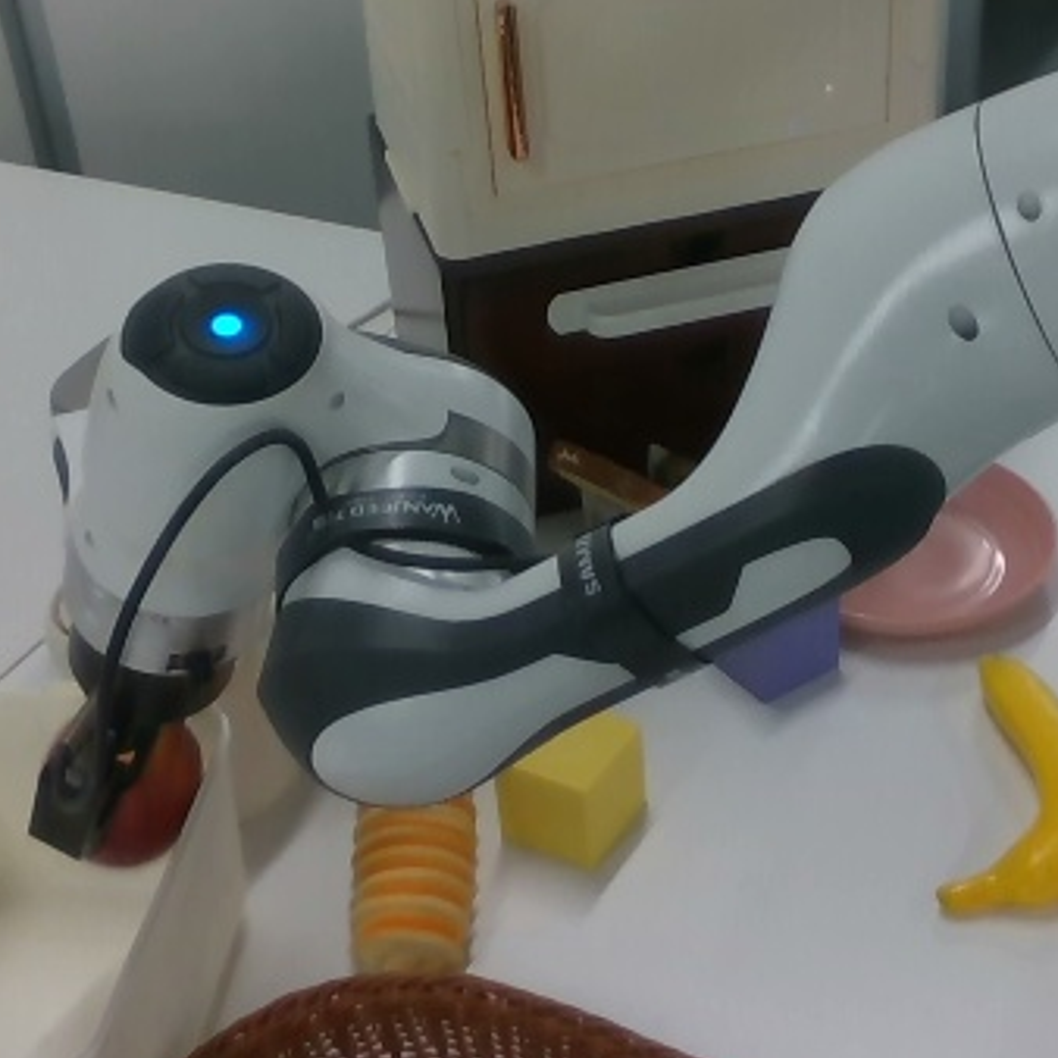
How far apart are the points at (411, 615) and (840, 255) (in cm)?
19.1
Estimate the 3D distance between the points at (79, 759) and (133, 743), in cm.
3.3
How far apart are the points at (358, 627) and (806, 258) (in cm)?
19.9
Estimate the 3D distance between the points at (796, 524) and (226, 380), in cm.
20.4
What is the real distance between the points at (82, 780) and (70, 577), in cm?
10.6
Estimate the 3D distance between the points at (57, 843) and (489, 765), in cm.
27.7
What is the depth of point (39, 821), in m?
0.85
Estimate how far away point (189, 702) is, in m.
0.83
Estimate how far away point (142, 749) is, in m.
0.86
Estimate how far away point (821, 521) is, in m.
0.61
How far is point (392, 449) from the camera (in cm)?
71.4
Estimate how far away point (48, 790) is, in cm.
83.1
